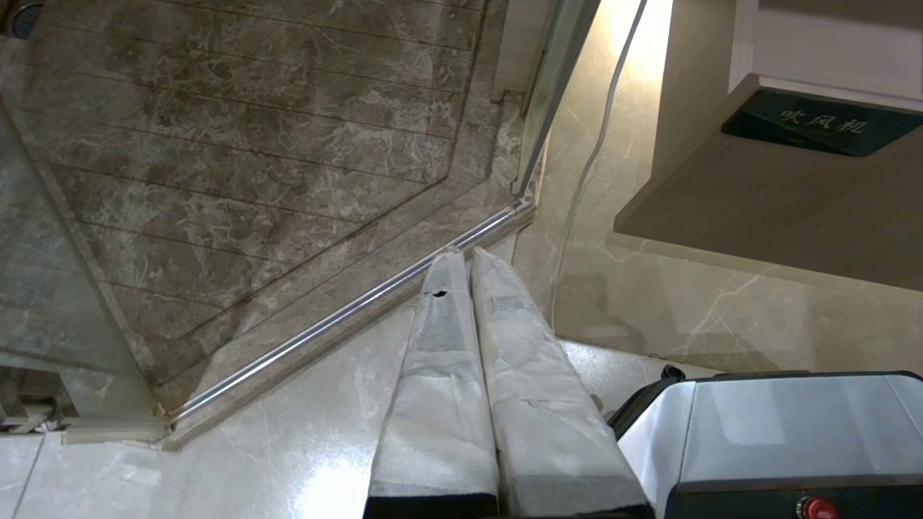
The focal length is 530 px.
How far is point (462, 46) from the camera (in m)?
0.776
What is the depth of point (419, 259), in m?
0.675
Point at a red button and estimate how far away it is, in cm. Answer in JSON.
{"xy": [819, 515], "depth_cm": 41.2}
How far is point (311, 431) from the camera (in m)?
0.649
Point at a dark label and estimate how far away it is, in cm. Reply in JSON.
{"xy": [782, 117], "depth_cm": 30.9}
